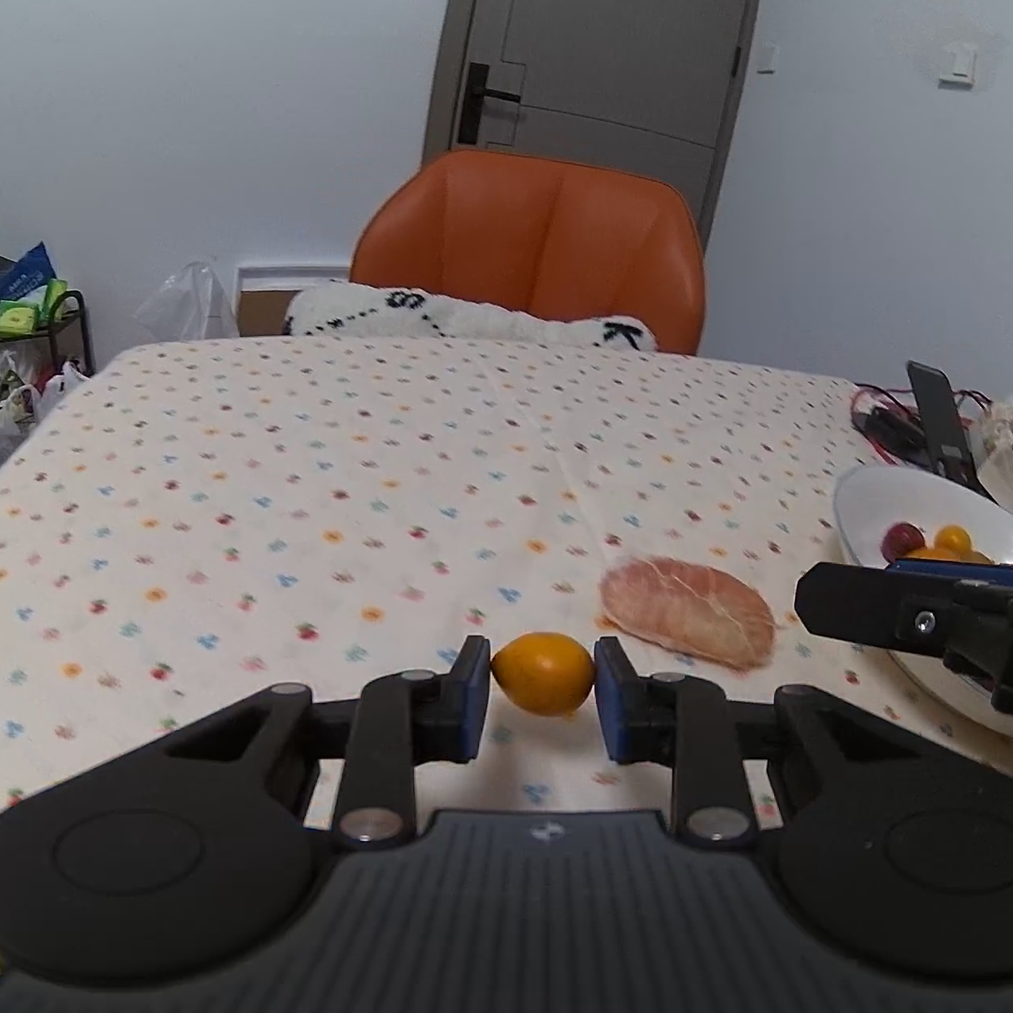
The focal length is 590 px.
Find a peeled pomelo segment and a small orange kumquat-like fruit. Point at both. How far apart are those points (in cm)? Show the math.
Peeled pomelo segment: at (689, 609), depth: about 21.8 cm
Small orange kumquat-like fruit: at (544, 673), depth: about 14.3 cm
Gap in the image plane: about 5.5 cm
Depth gap = 21.8 - 14.3 = 7.5 cm
Distance = sqrt(gap in the image plane^2 + depth gap^2) = sqrt(5.5^2 + 7.5^2) = 9.3 cm
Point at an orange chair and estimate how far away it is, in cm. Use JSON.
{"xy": [544, 242], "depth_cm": 76.2}
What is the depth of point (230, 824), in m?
0.054
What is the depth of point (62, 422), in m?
0.272
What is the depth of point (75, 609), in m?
0.173
